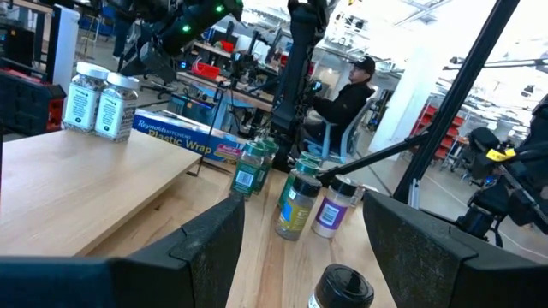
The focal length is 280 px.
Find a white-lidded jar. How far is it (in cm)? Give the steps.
Position in the image: (118, 97)
Endpoints: (110, 138), (124, 76)
Size in the image = √((124 − 110)² + (138 − 76)²) = 64 px
Actual size ≈ 10.3 cm
Depth = focal length × actual size ÷ size in the image = 280 × 10.3 ÷ 64 = 45.1 cm
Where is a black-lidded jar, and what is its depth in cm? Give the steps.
Position in the image: (343, 291)
Endpoints: (316, 285), (371, 285)
Size in the image = 371 − 316 = 55 px
Actual size ≈ 4.6 cm
Depth = focal length × actual size ÷ size in the image = 280 × 4.6 ÷ 55 = 23.4 cm
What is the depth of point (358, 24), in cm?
442.6
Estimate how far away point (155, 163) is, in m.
0.442
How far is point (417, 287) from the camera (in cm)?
7.2
